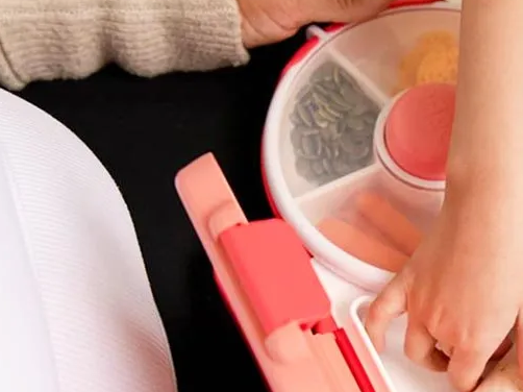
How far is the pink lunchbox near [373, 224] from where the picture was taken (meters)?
0.750 meters
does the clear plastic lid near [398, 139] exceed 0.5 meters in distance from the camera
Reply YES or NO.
YES
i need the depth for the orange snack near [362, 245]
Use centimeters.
72.5 centimeters
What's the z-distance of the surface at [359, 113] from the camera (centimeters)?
78.1 centimeters
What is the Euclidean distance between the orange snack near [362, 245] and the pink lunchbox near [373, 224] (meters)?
0.027 meters
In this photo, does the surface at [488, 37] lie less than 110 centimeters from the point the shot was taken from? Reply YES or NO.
YES
